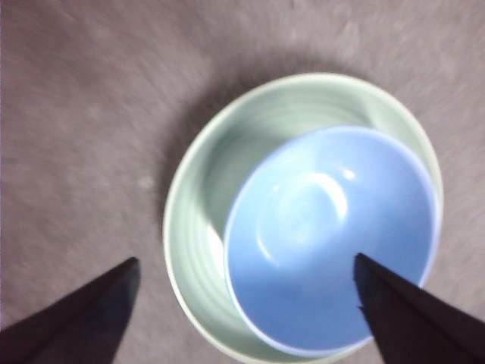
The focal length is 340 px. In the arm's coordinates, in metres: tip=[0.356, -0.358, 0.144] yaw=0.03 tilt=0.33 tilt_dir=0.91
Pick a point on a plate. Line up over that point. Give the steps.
Plate: at (204, 205)
Going straight down, the gripper lands at: (226, 226)
Error right in the image ≈ -0.006 m
Error up in the image ≈ 0.002 m
Image right, in the arm's axes = (cos(yaw), sin(yaw)) = (cos(0.03), sin(0.03)) = (1.000, 0.030)
Image up, in the arm's axes = (-sin(yaw), cos(yaw)) = (-0.030, 1.000)
Move = error right × image right + error up × image up = -0.006 × (1.000, 0.030) + 0.002 × (-0.030, 1.000) = (-0.006, 0.002) m
Target = tip + move = (0.356, -0.358) + (-0.006, 0.002) = (0.350, -0.356) m
Distance to move = √((-0.006)² + 0.002²) = 0.006 m
Lined up before the move (within 0.02 m)? 0.006 < 0.02, so yes
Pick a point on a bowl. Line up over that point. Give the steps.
Bowl: at (330, 235)
Going straight down, the gripper lands at: (226, 226)
Error right in the image ≈ 0.085 m
Error up in the image ≈ -0.025 m
Image right, in the arm's axes = (cos(yaw), sin(yaw)) = (cos(0.03), sin(0.03)) = (1.000, 0.030)
Image up, in the arm's axes = (-sin(yaw), cos(yaw)) = (-0.030, 1.000)
Move = error right × image right + error up × image up = 0.085 × (1.000, 0.030) + (-0.025) × (-0.030, 1.000) = (0.086, -0.022) m
Target = tip + move = (0.356, -0.358) + (0.086, -0.022) = (0.442, -0.380) m
Distance to move = √(0.086² + (-0.022)²) = 0.089 m
Lined up before the move (within 0.02 m)? 0.089 ≥ 0.02, so no
